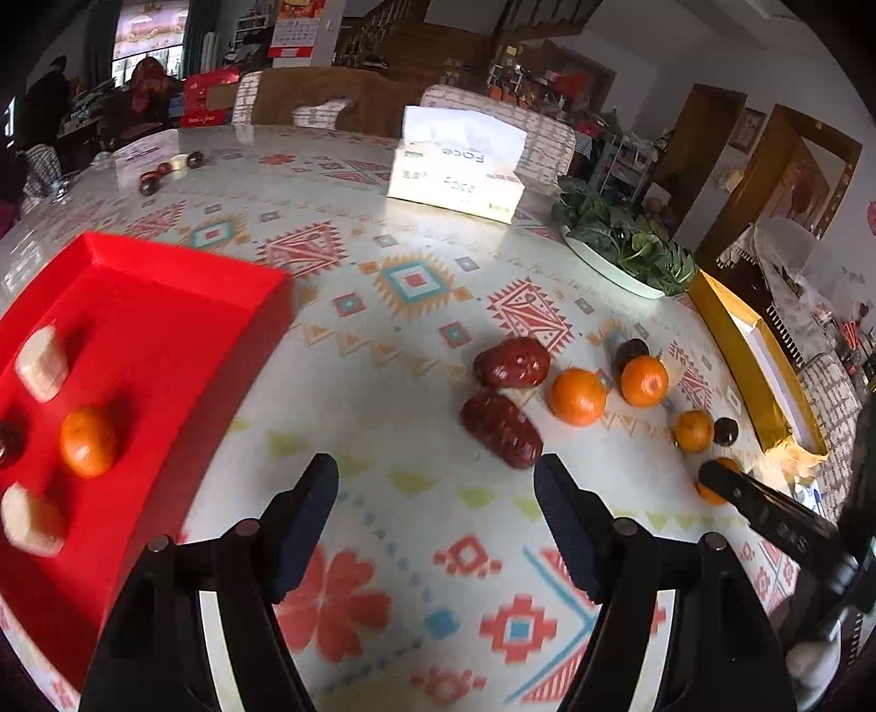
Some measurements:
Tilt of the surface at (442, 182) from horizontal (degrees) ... 87
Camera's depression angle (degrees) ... 47
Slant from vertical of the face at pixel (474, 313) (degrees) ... 90
